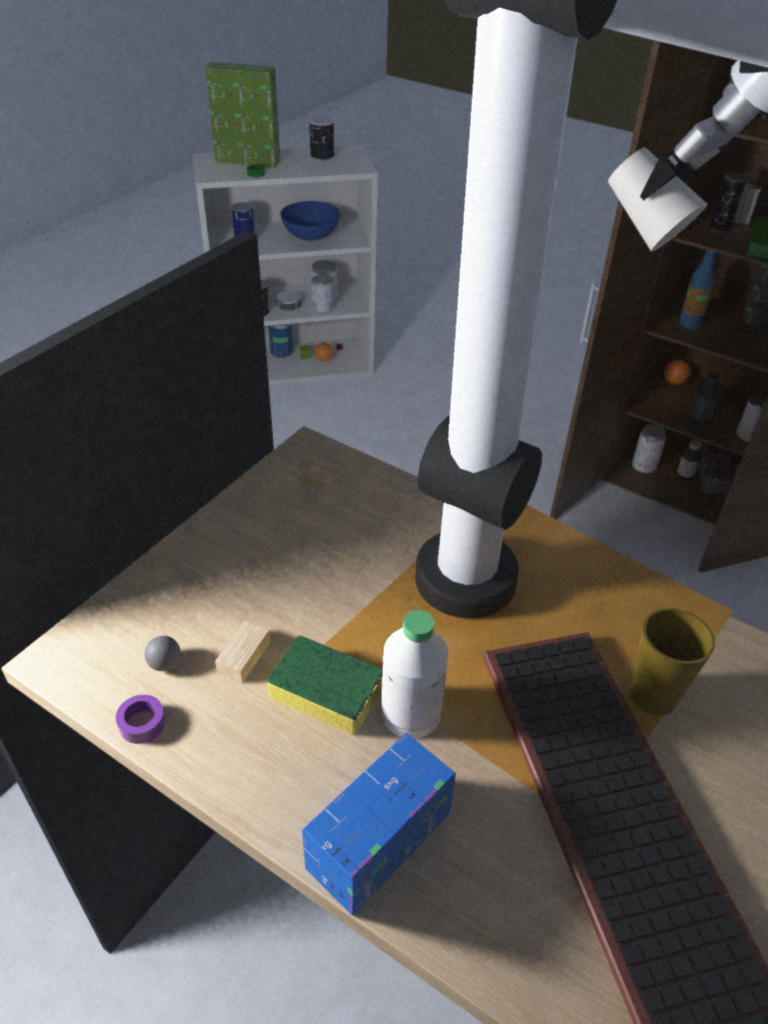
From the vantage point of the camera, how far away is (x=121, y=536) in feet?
3.797

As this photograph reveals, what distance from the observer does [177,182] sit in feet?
14.032

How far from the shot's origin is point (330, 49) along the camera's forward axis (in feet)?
16.475

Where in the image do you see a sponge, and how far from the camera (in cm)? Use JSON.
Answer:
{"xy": [325, 684], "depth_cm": 91.0}

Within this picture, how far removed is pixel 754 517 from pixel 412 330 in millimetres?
1522

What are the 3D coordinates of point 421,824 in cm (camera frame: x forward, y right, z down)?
(78.9, 3.5, 28.9)

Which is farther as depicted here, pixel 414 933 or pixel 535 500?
pixel 535 500

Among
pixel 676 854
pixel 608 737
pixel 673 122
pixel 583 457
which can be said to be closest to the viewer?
pixel 676 854

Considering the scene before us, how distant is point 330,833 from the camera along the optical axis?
74.4 cm

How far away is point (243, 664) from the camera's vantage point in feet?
3.090

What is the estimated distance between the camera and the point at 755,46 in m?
0.806

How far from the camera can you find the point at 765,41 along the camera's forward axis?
805 mm

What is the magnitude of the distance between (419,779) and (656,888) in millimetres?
238

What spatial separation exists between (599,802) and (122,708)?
1.632 ft

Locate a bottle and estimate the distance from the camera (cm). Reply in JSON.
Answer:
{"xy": [414, 677], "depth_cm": 83.2}

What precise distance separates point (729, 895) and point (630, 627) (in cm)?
32.4

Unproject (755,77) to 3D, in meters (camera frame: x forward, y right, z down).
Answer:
(0.941, 0.409, -0.478)

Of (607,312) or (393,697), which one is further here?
(607,312)

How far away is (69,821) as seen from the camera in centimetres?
132.7
